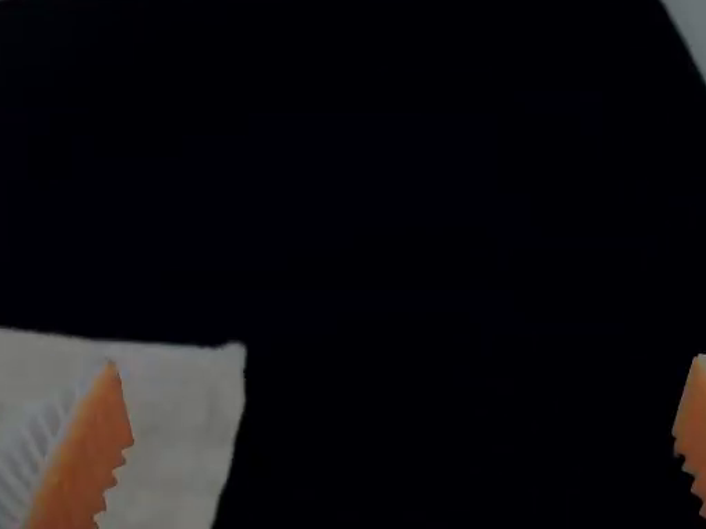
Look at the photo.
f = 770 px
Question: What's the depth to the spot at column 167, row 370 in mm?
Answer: 371

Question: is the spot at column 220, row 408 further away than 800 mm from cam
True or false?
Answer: False

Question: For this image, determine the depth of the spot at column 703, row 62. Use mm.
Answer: 456

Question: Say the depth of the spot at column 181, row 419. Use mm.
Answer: 353

